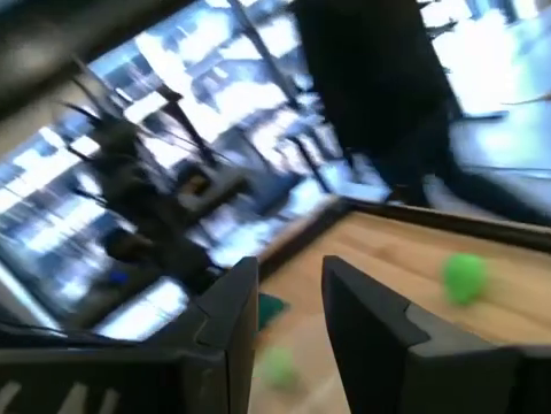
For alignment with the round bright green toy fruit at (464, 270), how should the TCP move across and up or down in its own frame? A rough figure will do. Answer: Right: 23 cm, then down: 17 cm.
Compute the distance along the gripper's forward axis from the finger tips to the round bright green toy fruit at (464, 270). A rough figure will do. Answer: 29 cm.
